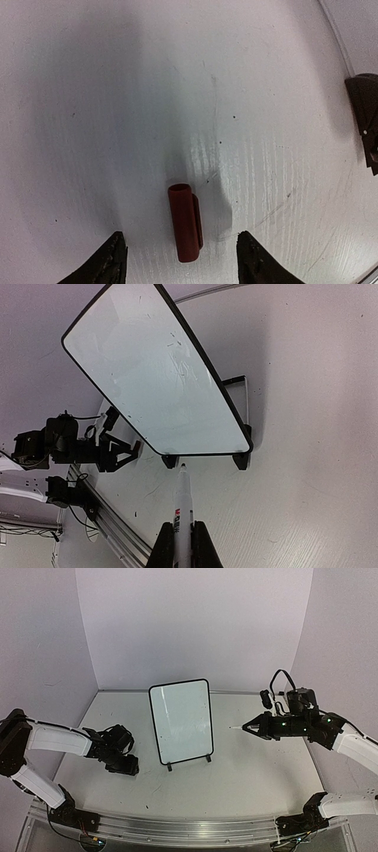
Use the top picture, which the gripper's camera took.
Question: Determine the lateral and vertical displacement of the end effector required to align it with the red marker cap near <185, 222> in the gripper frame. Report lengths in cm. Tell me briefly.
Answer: It needs 0.0 cm to the right and 1.0 cm up.

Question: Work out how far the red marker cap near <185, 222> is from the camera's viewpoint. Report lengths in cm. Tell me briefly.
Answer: Roughly 9.3 cm from the viewpoint.

